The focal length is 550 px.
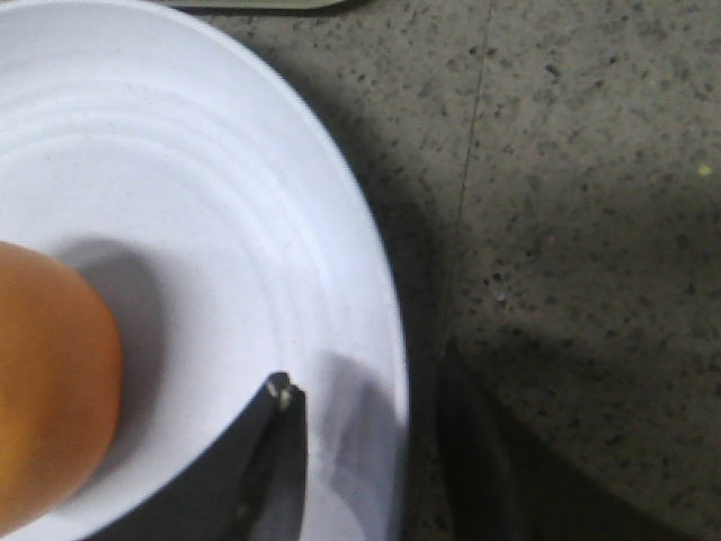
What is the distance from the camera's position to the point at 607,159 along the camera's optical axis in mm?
140

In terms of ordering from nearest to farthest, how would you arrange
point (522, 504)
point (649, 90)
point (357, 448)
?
point (522, 504), point (357, 448), point (649, 90)

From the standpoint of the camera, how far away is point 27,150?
18.0cm

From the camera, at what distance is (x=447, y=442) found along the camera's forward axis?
0.312ft

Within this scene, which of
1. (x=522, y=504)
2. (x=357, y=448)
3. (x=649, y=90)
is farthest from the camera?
(x=649, y=90)

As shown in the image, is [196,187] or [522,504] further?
[196,187]

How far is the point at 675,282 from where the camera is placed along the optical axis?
130 millimetres

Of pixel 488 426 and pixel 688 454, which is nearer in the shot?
pixel 488 426

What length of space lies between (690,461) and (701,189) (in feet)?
0.204

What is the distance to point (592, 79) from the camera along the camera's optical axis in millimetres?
145

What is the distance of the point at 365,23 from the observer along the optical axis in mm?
166

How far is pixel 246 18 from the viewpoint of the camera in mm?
178

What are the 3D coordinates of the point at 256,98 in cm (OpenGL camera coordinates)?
(-2.5, 3.9, -13.7)

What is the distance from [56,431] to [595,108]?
5.85 inches

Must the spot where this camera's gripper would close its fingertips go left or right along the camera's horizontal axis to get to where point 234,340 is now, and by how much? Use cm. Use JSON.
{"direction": "left", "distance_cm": 3.6}

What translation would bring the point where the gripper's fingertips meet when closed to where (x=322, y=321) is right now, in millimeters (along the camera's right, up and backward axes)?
(-11, 16, -20)

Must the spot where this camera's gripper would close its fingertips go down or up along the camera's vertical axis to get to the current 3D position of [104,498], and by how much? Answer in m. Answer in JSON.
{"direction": "down", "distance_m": 0.035}

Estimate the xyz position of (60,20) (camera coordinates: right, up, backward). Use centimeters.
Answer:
(-8.5, 6.8, -16.0)

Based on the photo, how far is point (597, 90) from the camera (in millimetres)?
144

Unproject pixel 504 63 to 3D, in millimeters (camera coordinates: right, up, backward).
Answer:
(40, 53, -152)

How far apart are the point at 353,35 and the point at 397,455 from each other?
0.120m

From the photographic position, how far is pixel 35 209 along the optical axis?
17.8 cm

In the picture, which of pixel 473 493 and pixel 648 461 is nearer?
pixel 473 493

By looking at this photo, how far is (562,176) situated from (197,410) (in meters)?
0.115

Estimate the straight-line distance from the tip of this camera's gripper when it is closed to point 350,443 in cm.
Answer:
1.2

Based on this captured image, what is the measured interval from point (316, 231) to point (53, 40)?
10.2cm

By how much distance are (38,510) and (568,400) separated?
0.398ft
